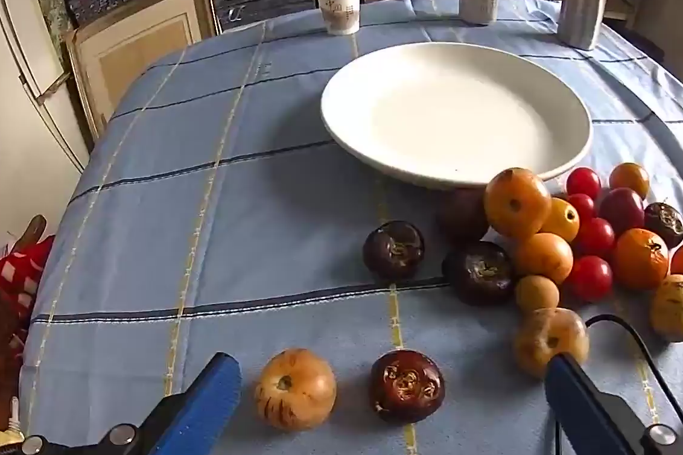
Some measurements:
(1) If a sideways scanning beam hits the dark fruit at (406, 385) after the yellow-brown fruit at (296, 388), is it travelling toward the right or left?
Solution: right
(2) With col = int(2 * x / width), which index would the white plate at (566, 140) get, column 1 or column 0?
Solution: column 1
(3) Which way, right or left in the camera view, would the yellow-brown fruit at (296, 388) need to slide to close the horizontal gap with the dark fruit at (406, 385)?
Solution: right
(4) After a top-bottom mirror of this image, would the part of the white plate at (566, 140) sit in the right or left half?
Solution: right
